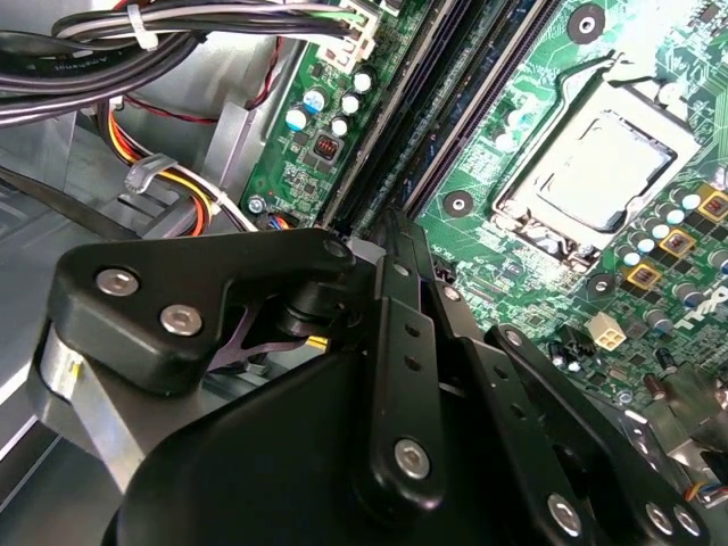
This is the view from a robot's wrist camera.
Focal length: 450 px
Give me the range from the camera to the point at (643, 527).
0.074 m.

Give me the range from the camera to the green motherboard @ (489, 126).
0.169 m.

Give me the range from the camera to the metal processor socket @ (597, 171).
0.169 m.

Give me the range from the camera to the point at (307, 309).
0.113 m.

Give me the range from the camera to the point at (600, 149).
0.165 m.

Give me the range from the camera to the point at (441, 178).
0.178 m.

